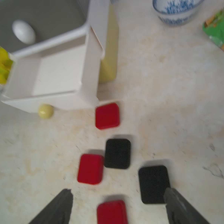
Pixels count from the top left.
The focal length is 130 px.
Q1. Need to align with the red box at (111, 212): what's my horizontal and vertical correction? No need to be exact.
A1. Correction is 1 cm to the left and 15 cm down.

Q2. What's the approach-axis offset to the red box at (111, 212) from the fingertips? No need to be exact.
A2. Roughly 7 cm ahead of the tips.

